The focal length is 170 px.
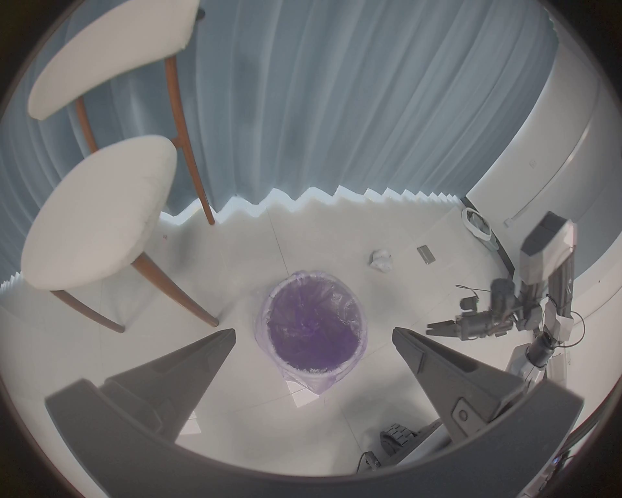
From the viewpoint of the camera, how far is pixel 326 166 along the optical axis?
0.780 meters

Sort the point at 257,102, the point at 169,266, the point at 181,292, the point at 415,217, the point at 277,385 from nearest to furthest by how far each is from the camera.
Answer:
the point at 181,292 → the point at 257,102 → the point at 277,385 → the point at 169,266 → the point at 415,217

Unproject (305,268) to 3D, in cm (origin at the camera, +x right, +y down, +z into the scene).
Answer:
(-2.1, 7.4, 67.0)

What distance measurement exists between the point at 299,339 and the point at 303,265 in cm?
30.4

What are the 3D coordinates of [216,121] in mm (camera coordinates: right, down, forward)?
(-296, -404, 405)

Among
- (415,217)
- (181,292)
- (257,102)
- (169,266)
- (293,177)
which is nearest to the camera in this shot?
(181,292)

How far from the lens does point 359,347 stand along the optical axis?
1.053 feet

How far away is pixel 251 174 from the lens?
0.603 metres

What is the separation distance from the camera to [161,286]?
221 mm

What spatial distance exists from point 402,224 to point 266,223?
825 millimetres

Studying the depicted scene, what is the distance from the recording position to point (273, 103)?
421mm

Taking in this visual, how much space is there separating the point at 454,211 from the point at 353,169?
1388 millimetres

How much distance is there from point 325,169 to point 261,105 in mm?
462

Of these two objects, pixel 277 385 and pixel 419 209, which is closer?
pixel 277 385

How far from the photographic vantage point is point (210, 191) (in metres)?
0.572

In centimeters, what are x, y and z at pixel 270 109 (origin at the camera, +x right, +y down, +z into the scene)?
(-12.7, -44.6, 42.8)

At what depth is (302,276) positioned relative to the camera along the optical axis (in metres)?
0.380

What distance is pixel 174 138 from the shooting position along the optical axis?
1.046 feet

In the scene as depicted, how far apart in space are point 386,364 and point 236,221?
2.800 ft

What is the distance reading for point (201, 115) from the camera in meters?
0.341

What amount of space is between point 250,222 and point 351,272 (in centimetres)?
49.2

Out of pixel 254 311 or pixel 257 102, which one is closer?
pixel 257 102
